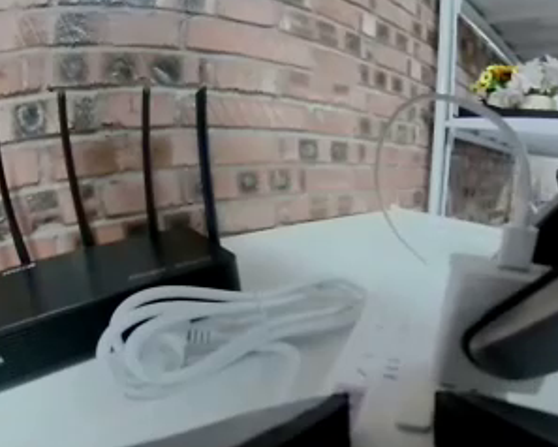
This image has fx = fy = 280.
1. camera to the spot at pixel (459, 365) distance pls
0.086 m.
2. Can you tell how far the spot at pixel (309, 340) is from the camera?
0.193 m.
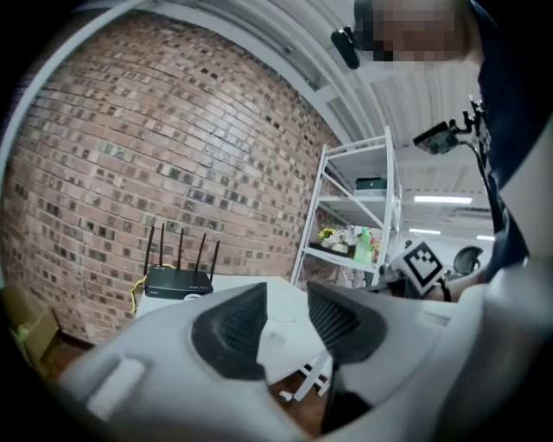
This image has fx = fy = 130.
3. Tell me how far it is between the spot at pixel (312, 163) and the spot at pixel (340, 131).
0.815 m.
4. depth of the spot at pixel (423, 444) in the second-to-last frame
0.076 m.
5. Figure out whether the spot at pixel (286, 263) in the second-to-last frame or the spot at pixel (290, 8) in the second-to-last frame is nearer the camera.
The spot at pixel (286, 263) in the second-to-last frame.
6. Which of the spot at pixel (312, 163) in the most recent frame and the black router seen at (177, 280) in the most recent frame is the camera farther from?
The spot at pixel (312, 163) in the most recent frame.
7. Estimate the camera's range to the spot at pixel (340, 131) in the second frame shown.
1.346 m.
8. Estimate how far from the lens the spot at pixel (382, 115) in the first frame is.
0.631 m.
